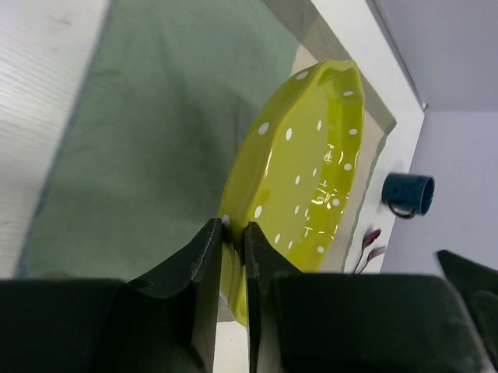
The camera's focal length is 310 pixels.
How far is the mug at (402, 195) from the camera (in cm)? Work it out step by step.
Actual span ≈ 11.3 cm
Edge pixels: (382, 194), (432, 198)
Span in the image = √((432 - 382)² + (198 - 194)²) = 50 px
Depth = focal length × actual span / span in the image = 310 × 11.3 / 50 = 70.1 cm
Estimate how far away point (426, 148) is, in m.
0.857
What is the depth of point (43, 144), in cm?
21.1
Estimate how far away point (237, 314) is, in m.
0.164
